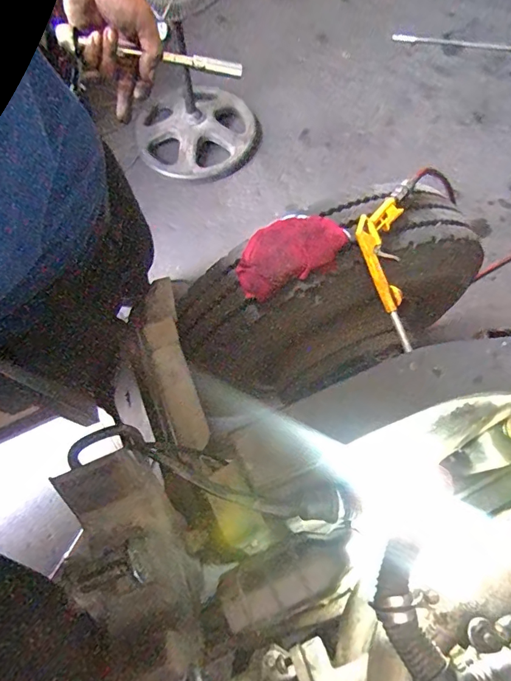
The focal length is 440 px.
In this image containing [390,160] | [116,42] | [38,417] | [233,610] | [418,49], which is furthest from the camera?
[418,49]

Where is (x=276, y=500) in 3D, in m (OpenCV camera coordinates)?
(0.021, 0.161, 0.442)

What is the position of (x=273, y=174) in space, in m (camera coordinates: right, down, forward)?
(0.065, -0.604, 1.595)

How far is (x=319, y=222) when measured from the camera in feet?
2.297

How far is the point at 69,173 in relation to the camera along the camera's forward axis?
1.960ft

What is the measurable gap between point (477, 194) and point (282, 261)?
4.034 feet

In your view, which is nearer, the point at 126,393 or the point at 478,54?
the point at 126,393

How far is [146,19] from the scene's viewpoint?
49.1 cm

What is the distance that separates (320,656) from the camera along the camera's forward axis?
1.415 ft

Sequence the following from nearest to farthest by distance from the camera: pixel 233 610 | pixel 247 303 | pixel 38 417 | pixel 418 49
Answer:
pixel 233 610, pixel 247 303, pixel 38 417, pixel 418 49

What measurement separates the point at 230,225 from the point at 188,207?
16.5cm

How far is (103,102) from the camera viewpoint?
1.839ft

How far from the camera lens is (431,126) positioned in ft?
5.297

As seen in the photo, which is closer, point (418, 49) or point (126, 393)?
point (126, 393)

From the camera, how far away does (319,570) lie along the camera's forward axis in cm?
41.5

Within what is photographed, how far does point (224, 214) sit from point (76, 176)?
3.223 ft

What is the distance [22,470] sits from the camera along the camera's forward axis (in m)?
1.290

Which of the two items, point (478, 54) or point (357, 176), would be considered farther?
point (478, 54)

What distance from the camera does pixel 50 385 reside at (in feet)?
2.626

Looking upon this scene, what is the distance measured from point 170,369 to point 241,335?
0.202 m

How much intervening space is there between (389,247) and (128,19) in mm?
466

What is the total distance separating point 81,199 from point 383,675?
0.657 meters

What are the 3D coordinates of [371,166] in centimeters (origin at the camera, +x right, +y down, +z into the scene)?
(41.2, -61.6, 155.5)
